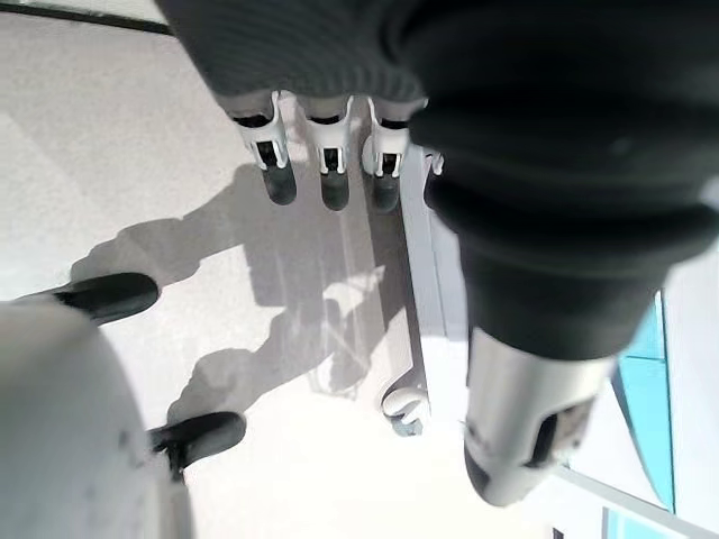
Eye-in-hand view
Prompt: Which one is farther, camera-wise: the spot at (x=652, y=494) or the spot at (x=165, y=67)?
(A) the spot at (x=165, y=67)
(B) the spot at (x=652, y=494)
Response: A

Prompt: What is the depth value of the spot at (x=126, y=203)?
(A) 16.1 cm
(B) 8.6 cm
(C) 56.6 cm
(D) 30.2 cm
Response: C

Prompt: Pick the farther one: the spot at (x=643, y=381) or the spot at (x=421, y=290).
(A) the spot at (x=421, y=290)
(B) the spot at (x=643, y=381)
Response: A

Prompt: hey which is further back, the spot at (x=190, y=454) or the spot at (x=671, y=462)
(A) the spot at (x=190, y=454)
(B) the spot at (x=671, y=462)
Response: A

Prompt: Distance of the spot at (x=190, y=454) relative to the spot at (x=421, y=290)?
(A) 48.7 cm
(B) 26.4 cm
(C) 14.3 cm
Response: A

